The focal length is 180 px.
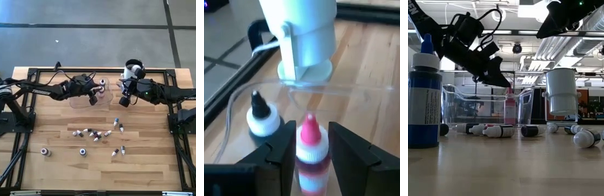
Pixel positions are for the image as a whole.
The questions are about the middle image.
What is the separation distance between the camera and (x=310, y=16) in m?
0.22

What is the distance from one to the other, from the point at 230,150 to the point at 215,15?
320.0cm

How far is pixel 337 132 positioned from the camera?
89mm

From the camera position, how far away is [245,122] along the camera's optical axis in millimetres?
273

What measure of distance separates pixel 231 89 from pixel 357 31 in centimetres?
33.2

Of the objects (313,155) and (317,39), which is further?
(317,39)

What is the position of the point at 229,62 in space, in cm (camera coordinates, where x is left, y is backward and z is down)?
(77.3, -187.5, -38.1)

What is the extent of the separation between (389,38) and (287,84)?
10.63 inches

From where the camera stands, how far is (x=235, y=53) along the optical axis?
200.0 cm

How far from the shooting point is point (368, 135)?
0.794ft

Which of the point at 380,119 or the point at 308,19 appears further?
the point at 380,119

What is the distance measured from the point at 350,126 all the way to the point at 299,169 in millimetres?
149

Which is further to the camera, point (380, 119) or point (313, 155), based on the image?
point (380, 119)

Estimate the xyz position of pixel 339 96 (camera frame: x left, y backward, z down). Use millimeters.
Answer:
(-63, -296, -3)

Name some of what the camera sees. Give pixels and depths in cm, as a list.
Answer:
- red-capped food coloring bottle (310, 147): 11.0 cm

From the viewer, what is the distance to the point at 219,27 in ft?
8.21

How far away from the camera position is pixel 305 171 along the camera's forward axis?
0.12 meters

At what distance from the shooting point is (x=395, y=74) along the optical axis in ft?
1.06
